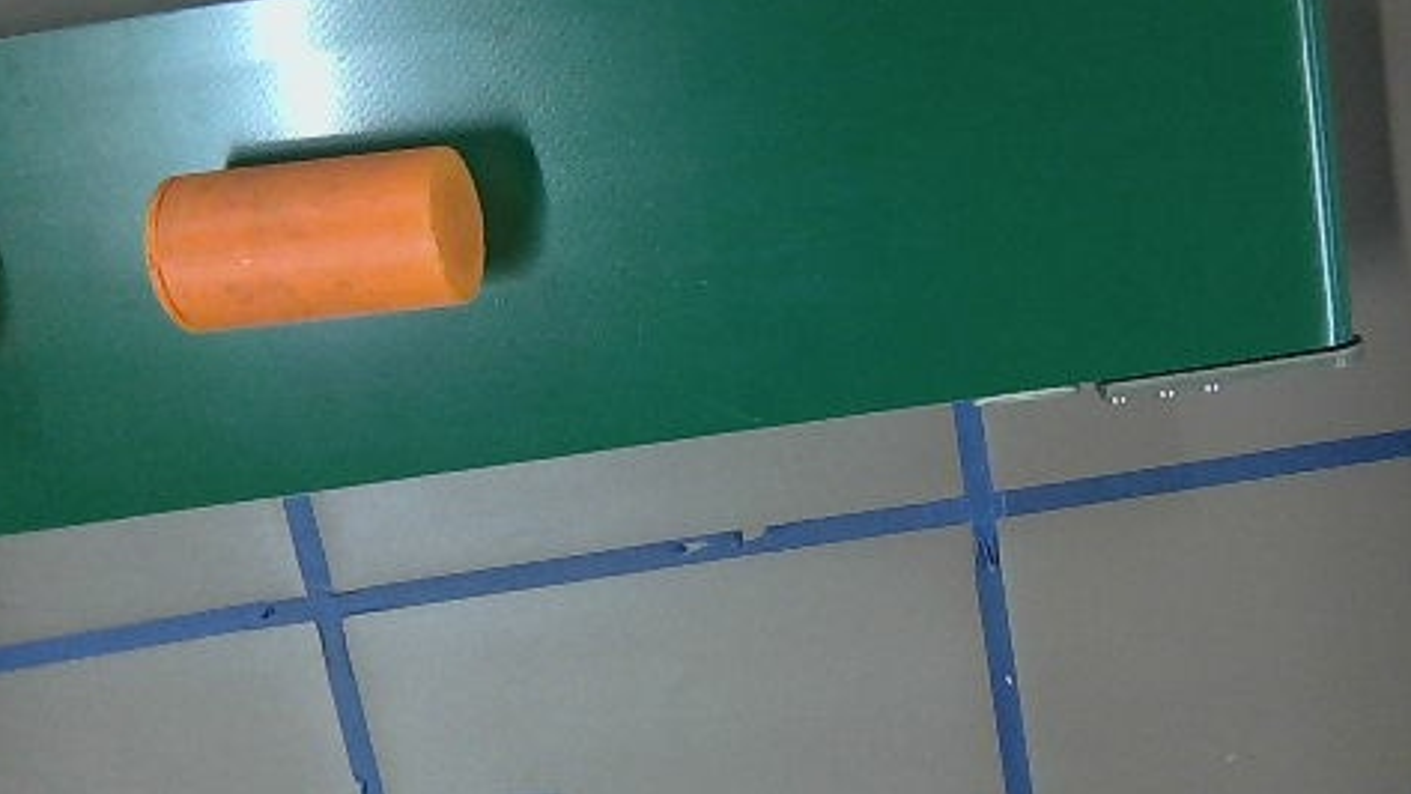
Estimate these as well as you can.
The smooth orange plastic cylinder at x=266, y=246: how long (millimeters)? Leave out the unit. 90
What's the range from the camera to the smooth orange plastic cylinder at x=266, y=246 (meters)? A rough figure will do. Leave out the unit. 0.38
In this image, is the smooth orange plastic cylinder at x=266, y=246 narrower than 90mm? Yes.
